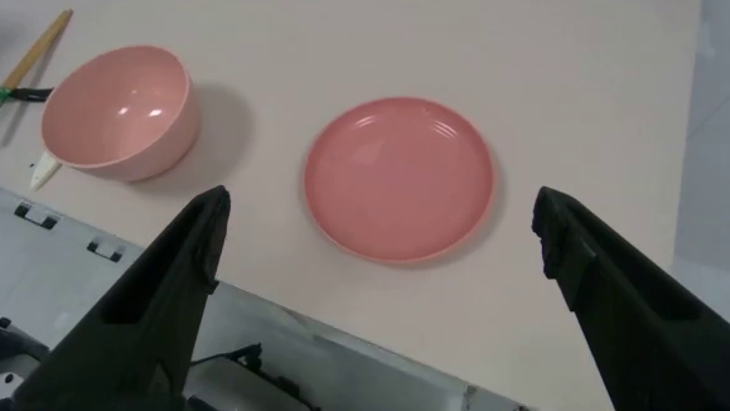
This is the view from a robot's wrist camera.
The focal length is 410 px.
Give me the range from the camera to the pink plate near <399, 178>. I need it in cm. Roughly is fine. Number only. 39
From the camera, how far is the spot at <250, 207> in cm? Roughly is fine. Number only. 39
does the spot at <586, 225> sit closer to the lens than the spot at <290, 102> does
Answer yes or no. yes
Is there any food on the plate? No, it's empty.
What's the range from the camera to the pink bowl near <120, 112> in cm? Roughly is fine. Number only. 43
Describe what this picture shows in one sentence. A pink plate and a pink bowl sit on a pale tabletop, seen from above between the two dark fingers of a gripper.
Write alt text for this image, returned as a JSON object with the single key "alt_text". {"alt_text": "Overhead view of a pink plate and a pink bowl on a pale table, with black gripper fingers at both sides"}
